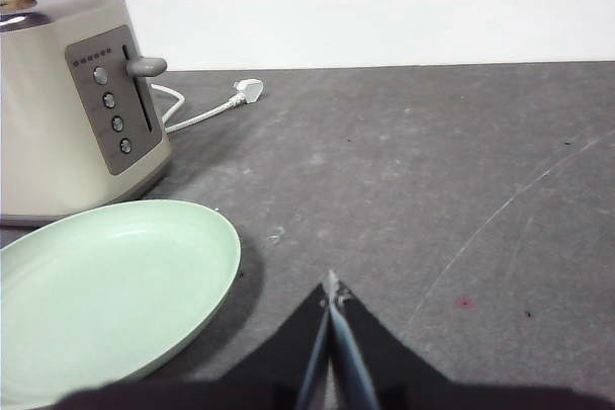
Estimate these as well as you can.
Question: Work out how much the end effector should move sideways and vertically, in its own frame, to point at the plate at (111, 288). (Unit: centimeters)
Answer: Go 15.8 centimeters left and 10.2 centimeters down.

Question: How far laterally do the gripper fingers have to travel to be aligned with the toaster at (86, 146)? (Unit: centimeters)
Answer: Around 19.6 centimeters left.

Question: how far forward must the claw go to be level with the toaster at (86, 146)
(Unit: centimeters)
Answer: 24.6 centimeters in the pointing direction.

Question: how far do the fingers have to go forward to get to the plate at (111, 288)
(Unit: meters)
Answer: 0.171 meters.

